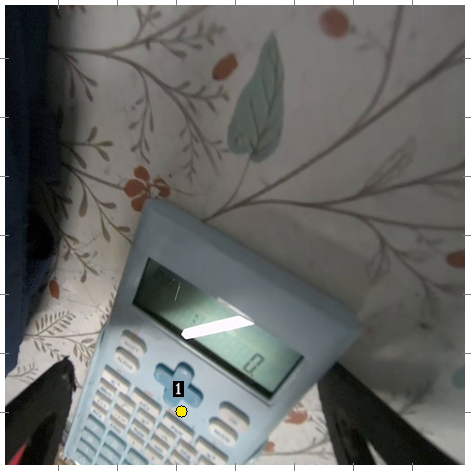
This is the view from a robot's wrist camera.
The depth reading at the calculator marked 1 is 107mm.
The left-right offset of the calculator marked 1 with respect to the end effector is 6mm left.
